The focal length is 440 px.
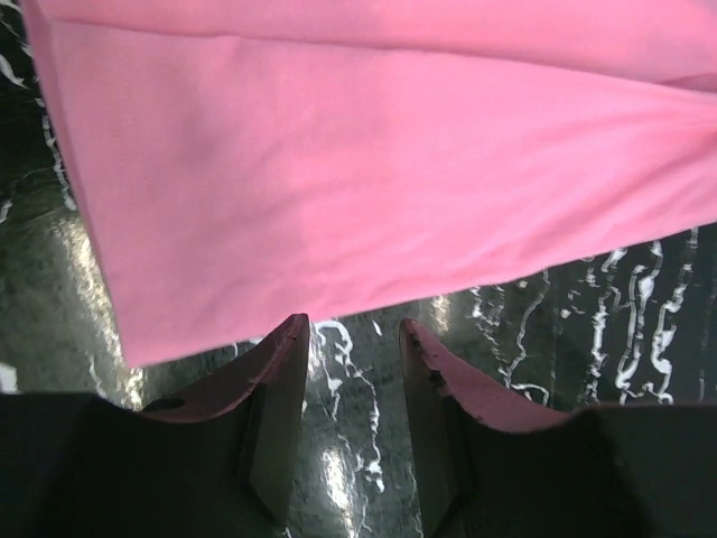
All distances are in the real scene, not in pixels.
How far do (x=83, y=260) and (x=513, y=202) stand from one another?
0.22 metres

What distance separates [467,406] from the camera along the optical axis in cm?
7.7

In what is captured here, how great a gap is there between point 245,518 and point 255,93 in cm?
16.5

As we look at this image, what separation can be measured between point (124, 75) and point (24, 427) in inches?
6.83

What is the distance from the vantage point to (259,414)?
7.5cm

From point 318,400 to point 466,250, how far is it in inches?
4.64

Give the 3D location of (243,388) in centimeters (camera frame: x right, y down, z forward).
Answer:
(-2.3, 2.3, 8.5)

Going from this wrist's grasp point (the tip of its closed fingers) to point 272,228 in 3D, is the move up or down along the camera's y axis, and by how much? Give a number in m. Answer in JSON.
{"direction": "up", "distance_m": 0.040}

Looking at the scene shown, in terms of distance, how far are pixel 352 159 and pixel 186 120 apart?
0.244 ft

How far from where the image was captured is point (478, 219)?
24.5 centimetres

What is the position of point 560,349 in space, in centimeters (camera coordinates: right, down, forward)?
(14.2, 5.4, 30.7)

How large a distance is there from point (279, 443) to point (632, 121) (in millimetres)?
285

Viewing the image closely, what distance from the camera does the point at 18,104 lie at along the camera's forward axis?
0.521 feet

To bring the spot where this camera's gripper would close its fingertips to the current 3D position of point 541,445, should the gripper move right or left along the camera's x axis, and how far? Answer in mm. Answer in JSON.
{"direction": "right", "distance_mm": 20}

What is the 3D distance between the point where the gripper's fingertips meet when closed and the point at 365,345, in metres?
0.10

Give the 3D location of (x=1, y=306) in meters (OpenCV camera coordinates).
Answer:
(-0.145, 0.013, 0.174)

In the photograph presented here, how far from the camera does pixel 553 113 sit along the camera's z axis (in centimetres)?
24.4

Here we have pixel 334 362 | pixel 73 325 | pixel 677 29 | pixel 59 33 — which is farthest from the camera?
pixel 677 29

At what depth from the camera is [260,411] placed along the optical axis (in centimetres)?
7.6

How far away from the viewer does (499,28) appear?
8.58 inches

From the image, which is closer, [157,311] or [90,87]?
[90,87]

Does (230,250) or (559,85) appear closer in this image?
(230,250)

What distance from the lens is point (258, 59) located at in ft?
0.60

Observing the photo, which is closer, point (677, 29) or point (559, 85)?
point (559, 85)

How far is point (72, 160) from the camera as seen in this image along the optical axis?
0.17m

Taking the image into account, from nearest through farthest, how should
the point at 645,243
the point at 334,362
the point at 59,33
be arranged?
the point at 59,33
the point at 334,362
the point at 645,243

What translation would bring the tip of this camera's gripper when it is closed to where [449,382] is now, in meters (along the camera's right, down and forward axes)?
(0.020, 0.003, -0.059)
